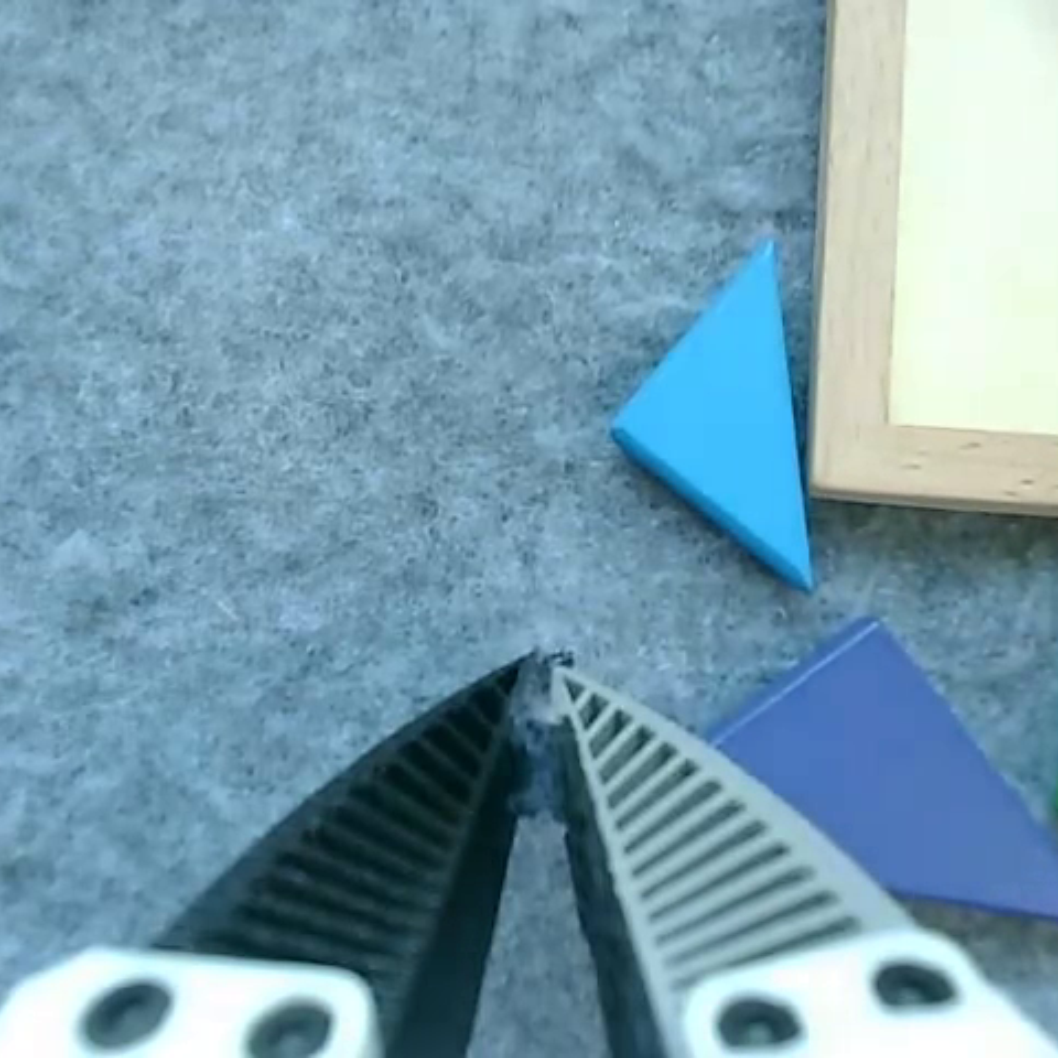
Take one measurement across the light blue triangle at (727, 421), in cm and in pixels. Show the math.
Real size ≈ 2.3 cm
Edges: (613, 435), (793, 414)
Size in pixels = √((793 − 613)² + (435 − 414)²) = 181 px
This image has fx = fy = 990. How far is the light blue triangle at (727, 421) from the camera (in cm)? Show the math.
Distance from the camera = focal length × real size / size in pixels = 990 × 2.3 / 181 = 12.6 cm
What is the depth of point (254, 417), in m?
0.141
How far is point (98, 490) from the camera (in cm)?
14.1
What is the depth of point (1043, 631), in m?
0.130
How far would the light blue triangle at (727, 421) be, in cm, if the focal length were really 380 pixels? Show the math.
Distance from the camera = focal length × real size / size in pixels = 380 × 2.3 / 181 = 4.8 cm
